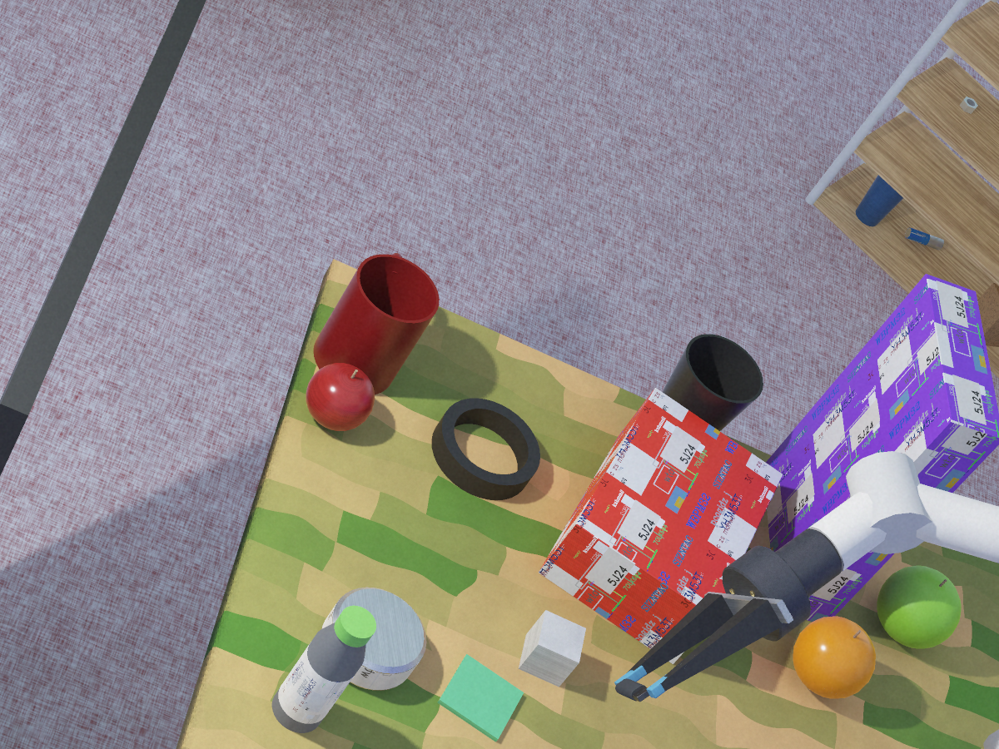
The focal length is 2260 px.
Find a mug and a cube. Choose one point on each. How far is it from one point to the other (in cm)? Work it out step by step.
Mug: at (373, 329), depth ≈ 203.1 cm
Cube: at (552, 648), depth ≈ 194.5 cm
Difference across the image ≈ 32.0 cm
Depth difference = 203.1 - 194.5 = 8.6 cm
Distance = √(difference across the image² + depth difference²) = √(32.0² + 8.6²) = 33.1 cm
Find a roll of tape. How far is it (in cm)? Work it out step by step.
Position in the image: (471, 472)
Edges: (441, 419), (530, 479)
Size in pixels = √((530 - 441)² + (479 - 419)²) = 107 px
True size ≈ 9.9 cm
Distance from the camera = focal length · true size / size in pixels = 2260 · 9.9 / 107 = 209.1 cm
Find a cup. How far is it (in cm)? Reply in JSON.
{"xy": [715, 379], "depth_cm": 223.2}
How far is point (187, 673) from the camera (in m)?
2.84
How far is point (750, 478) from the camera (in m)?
2.13
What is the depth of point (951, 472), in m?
2.00
